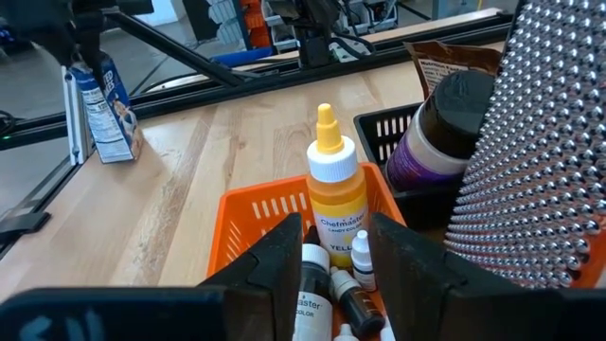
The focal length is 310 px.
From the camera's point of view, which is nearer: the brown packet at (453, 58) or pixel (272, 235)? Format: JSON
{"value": "pixel (272, 235)"}
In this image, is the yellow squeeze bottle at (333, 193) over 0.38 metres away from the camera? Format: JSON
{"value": false}
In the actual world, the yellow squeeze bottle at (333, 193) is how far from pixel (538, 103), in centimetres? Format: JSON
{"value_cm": 10.1}
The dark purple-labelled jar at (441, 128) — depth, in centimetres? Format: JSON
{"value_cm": 16.1}
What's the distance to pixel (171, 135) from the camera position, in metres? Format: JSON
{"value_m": 0.444}
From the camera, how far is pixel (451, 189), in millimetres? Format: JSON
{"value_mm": 188}
